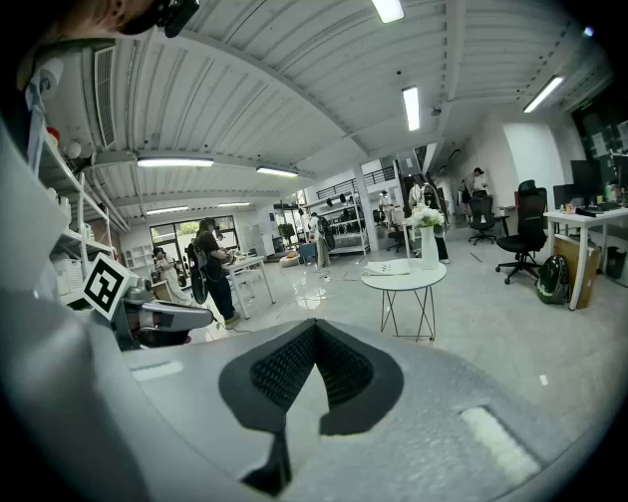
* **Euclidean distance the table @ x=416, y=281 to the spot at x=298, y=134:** 298 centimeters
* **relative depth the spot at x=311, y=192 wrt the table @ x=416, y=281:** 456 centimeters
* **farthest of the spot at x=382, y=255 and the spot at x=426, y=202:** the spot at x=382, y=255
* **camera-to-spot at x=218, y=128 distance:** 164 centimeters
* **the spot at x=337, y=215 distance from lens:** 432 centimeters
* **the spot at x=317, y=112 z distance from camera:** 164 centimeters
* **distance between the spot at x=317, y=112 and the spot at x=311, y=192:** 356 centimeters
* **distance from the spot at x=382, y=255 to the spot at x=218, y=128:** 407 centimeters
